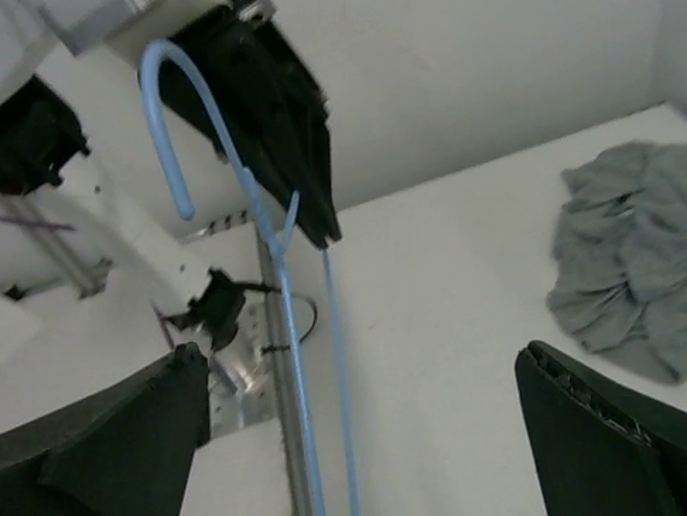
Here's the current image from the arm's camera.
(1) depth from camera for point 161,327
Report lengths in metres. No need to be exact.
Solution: Close to 0.82 m.
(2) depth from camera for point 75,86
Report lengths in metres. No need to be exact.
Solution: Close to 0.84 m.
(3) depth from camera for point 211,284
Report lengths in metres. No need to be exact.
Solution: Close to 0.65 m.
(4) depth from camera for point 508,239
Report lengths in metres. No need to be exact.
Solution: Close to 0.79 m.
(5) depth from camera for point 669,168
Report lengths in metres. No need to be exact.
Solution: Close to 0.68 m.
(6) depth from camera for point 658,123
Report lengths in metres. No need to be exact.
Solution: Close to 0.88 m.
